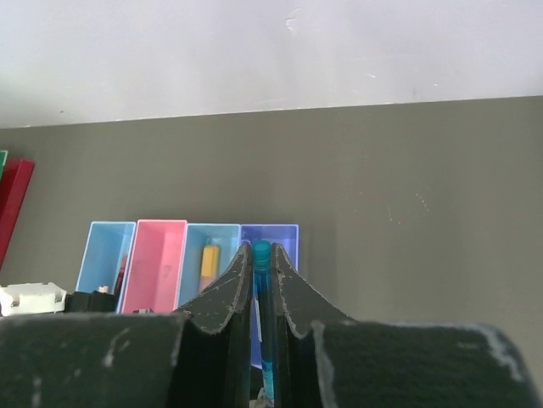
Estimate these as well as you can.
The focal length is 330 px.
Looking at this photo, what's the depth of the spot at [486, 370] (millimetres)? 32
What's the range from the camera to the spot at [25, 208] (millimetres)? 589
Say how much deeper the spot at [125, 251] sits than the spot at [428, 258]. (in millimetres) 78
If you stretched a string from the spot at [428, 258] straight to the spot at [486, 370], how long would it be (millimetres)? 455
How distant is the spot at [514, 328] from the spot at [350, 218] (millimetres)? 237
